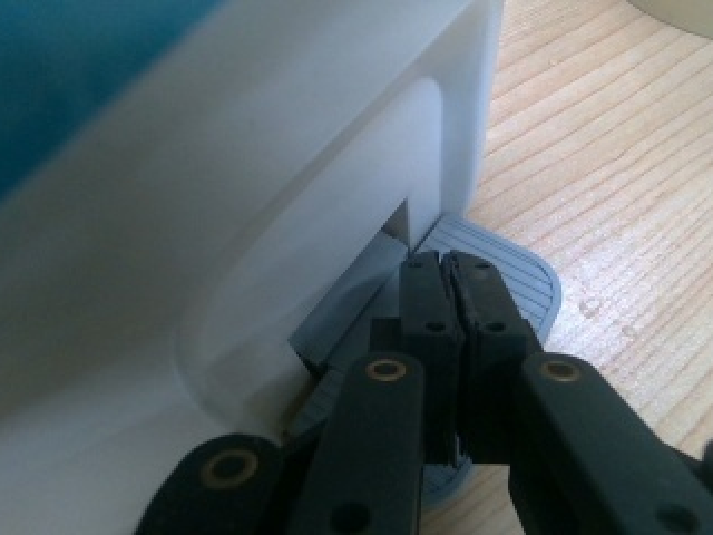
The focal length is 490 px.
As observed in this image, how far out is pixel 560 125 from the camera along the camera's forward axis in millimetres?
150

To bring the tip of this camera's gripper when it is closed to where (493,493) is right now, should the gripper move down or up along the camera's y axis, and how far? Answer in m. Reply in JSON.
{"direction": "down", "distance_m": 0.041}

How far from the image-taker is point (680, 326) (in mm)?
113

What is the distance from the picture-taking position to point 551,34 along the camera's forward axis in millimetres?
173

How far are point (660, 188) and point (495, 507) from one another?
100 millimetres

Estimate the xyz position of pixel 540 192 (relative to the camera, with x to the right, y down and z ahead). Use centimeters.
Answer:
(5.4, -2.2, 13.8)

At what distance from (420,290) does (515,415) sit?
2.6 centimetres

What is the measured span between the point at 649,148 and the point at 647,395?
78mm

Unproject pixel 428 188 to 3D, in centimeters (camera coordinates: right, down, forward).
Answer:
(1.7, -1.9, 11.4)

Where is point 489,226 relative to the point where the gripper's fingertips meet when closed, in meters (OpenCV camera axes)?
(0.019, -0.019, 0.022)

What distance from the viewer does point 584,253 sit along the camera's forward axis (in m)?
0.126

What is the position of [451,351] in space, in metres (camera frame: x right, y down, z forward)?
(0.014, 0.013, 0.073)

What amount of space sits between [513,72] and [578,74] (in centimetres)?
2.2

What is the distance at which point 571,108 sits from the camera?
0.502ft

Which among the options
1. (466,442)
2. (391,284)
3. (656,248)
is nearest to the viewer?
(466,442)

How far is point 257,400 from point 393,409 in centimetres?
3.1

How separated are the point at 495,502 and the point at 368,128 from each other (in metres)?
0.081

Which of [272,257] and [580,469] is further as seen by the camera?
[272,257]

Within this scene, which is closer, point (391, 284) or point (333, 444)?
point (333, 444)

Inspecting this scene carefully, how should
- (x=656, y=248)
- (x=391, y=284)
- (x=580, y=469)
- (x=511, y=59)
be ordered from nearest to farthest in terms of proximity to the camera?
1. (x=580, y=469)
2. (x=391, y=284)
3. (x=656, y=248)
4. (x=511, y=59)

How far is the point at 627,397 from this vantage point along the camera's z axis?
0.108 metres

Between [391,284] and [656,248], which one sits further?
[656,248]

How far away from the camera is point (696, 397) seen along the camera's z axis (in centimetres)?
10.4

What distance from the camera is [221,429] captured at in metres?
0.075

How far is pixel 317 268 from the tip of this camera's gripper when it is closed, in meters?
0.034

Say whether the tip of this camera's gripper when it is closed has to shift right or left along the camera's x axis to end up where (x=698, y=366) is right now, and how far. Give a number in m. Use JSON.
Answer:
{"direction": "right", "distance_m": 0.062}

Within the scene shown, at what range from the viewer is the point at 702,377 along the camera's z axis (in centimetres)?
10.6
